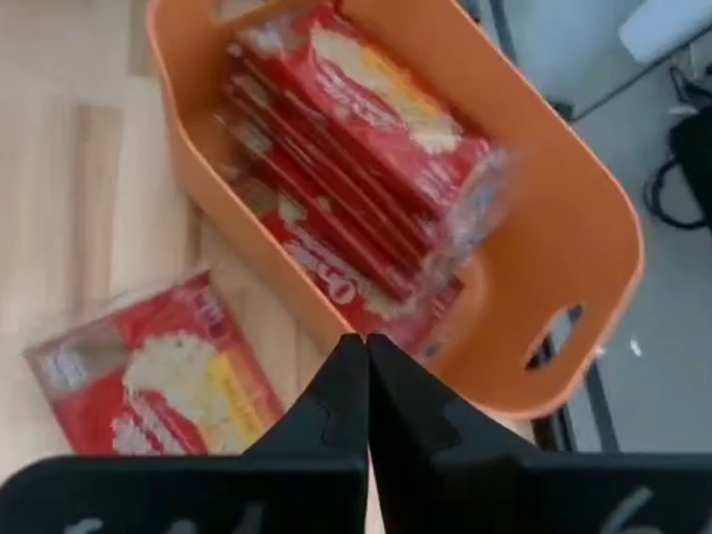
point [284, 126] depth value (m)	0.288
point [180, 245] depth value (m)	0.304
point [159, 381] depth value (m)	0.272
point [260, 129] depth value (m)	0.302
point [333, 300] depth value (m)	0.300
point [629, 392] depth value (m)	1.622
